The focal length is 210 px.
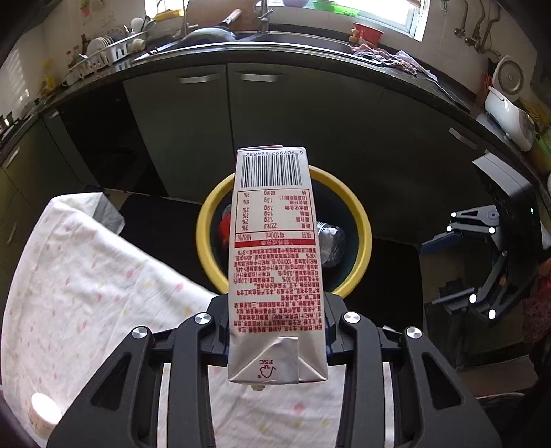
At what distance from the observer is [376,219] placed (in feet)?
2.74

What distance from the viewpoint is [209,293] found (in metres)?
0.18

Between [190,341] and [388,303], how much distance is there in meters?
1.00

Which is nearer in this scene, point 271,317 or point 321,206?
point 271,317

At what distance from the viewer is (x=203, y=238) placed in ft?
0.83

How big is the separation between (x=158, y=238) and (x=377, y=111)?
101.8 centimetres

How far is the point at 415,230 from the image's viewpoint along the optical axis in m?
0.83

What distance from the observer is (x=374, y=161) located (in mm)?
589

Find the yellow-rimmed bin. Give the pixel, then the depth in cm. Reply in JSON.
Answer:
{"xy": [362, 220], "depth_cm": 27.7}

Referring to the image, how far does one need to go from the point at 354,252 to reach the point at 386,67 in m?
0.54

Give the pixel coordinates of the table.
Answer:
(86, 282)

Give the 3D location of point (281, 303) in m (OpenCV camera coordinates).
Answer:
(0.003, 0.028, 0.073)

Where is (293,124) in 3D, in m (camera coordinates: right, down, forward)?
(0.058, -0.291, 0.549)

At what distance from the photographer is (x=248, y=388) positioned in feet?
0.43

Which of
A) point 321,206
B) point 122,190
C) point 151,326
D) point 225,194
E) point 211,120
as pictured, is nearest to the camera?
point 151,326

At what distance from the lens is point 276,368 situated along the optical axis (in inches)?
2.46

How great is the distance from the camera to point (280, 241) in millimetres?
83

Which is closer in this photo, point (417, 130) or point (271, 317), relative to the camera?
point (271, 317)

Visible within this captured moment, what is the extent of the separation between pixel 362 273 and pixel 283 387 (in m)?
0.16
